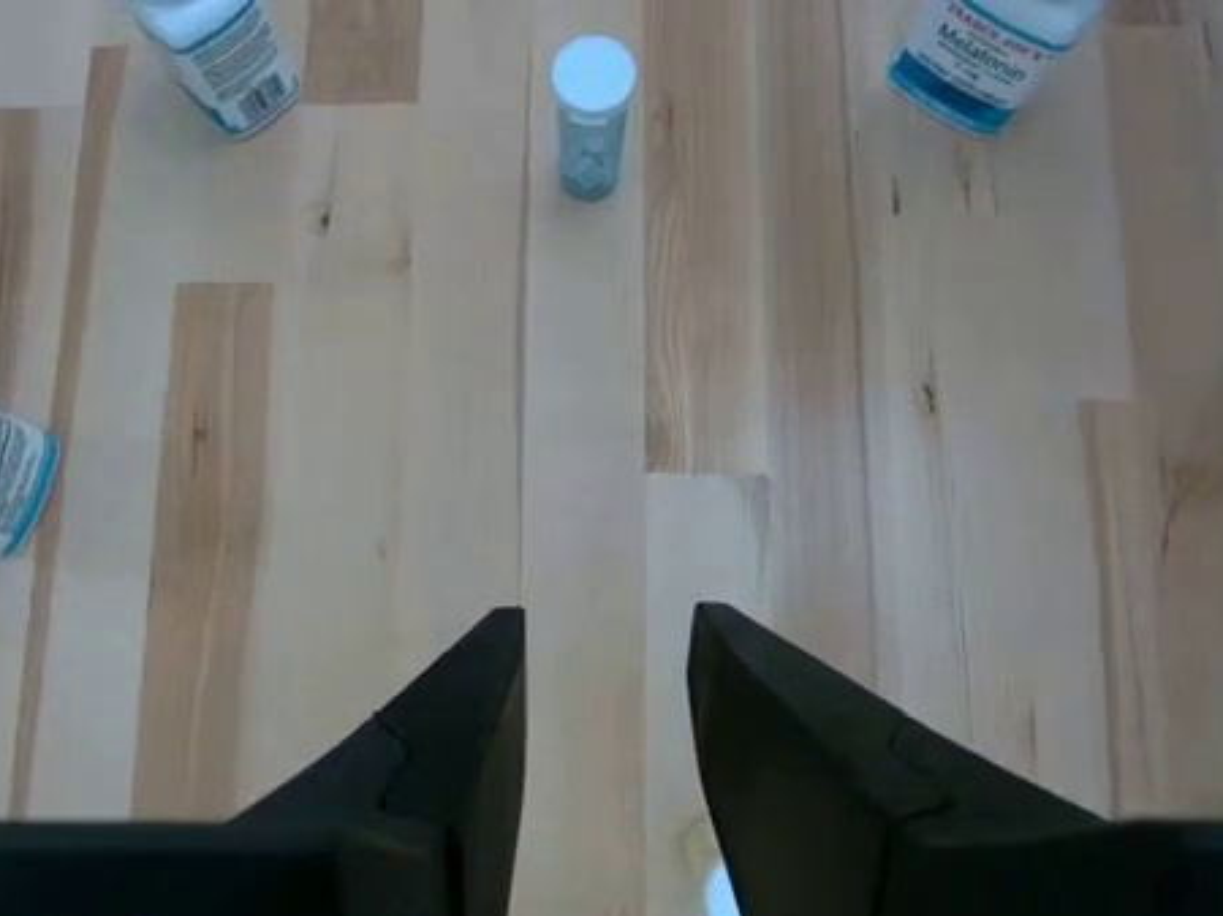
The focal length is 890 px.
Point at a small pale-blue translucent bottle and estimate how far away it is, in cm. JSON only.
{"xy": [591, 66], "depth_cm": 27.5}
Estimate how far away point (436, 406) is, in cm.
32.3
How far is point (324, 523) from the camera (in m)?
0.32
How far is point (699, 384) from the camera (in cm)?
31.9
